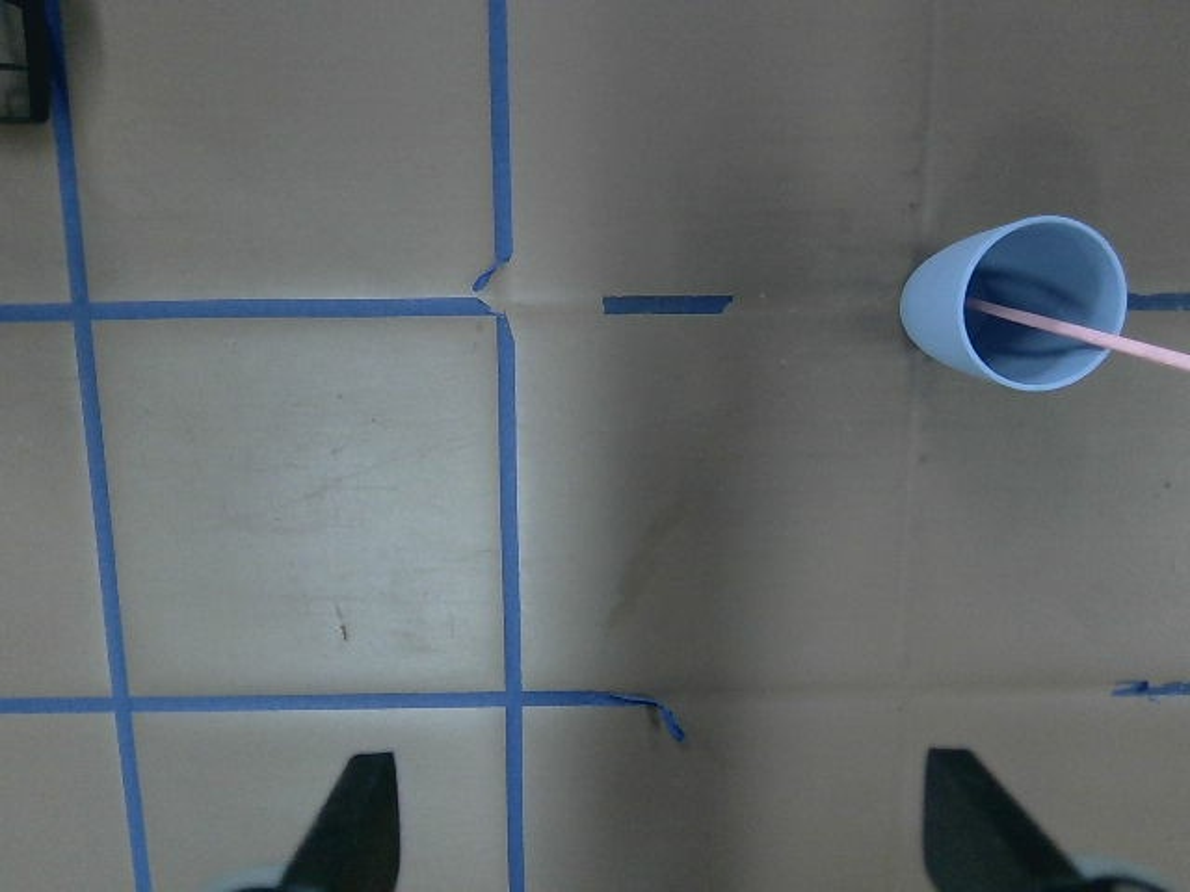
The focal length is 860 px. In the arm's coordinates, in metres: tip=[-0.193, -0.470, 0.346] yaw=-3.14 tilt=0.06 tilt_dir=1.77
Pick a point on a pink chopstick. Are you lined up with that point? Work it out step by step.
Pink chopstick: pixel (1146, 352)
Spot straight below the gripper: (613, 447)
Offset right in the image ≈ 0.234 m
Offset up in the image ≈ 0.061 m
Image right, in the arm's axes = (cos(yaw), sin(yaw)) = (cos(-3.14), sin(-3.14)) = (-1.000, -0.002)
Image up, in the arm's axes = (-sin(yaw), cos(yaw)) = (0.002, -1.000)
Move = offset right · image right + offset up · image up = 0.234 · (-1.000, -0.002) + 0.061 · (0.002, -1.000) = (-0.234, -0.061) m
Target = tip + move = (-0.193, -0.470) + (-0.234, -0.061) = (-0.427, -0.531) m
Distance to move = √((-0.234)² + (-0.061)²) = 0.242 m
Lined up (within 0.02 m)? 0.242 ≥ 0.02, so no
